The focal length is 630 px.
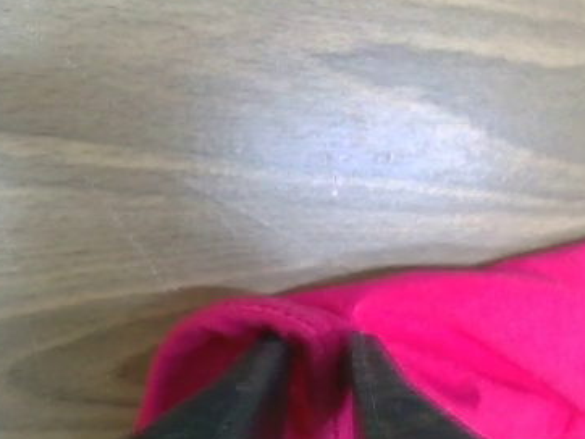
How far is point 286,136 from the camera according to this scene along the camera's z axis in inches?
6.16

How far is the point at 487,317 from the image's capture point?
0.169 meters

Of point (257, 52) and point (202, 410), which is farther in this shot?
point (257, 52)

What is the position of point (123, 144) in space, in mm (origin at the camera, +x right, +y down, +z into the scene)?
(-37, -16, 144)

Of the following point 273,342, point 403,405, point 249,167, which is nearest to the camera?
point 403,405

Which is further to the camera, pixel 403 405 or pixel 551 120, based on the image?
pixel 551 120

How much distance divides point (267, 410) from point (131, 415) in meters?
0.063

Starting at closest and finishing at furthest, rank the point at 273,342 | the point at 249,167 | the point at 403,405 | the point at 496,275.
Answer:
the point at 403,405 → the point at 273,342 → the point at 249,167 → the point at 496,275

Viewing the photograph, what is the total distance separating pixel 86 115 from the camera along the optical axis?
141 mm

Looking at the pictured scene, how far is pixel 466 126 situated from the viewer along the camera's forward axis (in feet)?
0.568

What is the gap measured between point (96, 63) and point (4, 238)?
4.2 centimetres

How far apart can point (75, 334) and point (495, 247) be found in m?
0.116

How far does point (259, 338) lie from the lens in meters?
0.138

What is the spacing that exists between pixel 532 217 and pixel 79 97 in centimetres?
12.7

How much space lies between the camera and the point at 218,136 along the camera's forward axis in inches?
5.95

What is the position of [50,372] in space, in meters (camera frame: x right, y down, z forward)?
(-0.054, 0.035, 0.144)

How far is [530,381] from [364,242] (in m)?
0.066

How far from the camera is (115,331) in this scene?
14.8 centimetres

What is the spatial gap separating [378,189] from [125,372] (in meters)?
0.078

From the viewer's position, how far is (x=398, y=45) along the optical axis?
164 mm

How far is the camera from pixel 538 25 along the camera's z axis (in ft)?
0.582

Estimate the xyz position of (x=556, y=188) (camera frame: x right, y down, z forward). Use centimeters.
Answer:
(8.0, -1.0, 18.6)

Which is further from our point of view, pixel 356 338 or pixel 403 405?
pixel 356 338
